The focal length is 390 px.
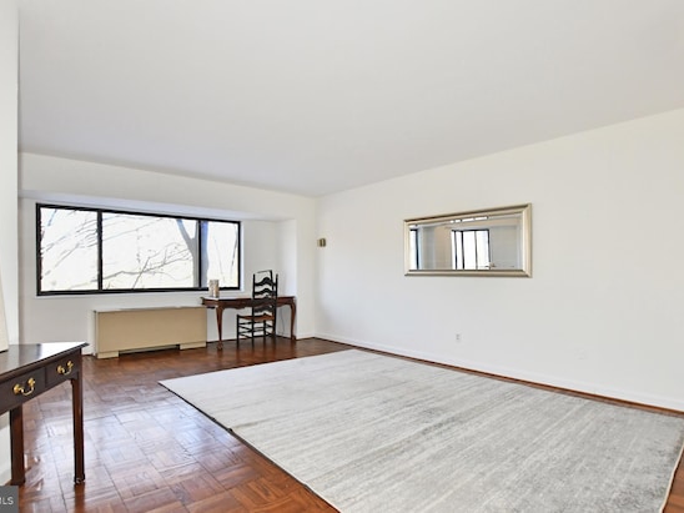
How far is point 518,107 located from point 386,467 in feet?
9.19

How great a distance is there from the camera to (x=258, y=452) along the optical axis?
236cm

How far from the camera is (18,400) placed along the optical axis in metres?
1.52

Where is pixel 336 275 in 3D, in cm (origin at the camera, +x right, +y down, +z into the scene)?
(-10, 31, 632)

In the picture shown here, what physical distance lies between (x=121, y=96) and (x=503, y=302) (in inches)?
158

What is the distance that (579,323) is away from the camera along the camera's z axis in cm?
367

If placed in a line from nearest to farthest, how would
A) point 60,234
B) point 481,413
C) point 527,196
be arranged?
point 481,413 → point 527,196 → point 60,234

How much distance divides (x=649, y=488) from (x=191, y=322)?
541cm

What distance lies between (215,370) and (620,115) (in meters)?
4.66

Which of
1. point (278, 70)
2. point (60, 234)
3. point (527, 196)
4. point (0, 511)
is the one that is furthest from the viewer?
point (60, 234)

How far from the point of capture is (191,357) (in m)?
5.12

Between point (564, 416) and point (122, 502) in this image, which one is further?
point (564, 416)

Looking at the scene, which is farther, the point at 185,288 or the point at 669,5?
the point at 185,288

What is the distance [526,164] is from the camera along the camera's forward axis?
4078 mm

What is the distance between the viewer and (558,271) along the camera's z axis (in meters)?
3.84

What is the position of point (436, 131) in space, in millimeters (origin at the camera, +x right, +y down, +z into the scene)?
(880, -1169, 3649)

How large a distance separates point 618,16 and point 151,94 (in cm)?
292

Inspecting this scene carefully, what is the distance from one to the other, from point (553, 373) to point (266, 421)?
9.18 feet

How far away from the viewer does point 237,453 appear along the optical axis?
235 cm

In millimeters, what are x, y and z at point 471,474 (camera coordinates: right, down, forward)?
(684, 1159, 2071)

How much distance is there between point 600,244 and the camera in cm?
356

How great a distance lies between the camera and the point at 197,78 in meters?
2.59

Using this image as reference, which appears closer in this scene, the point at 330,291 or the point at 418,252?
the point at 418,252
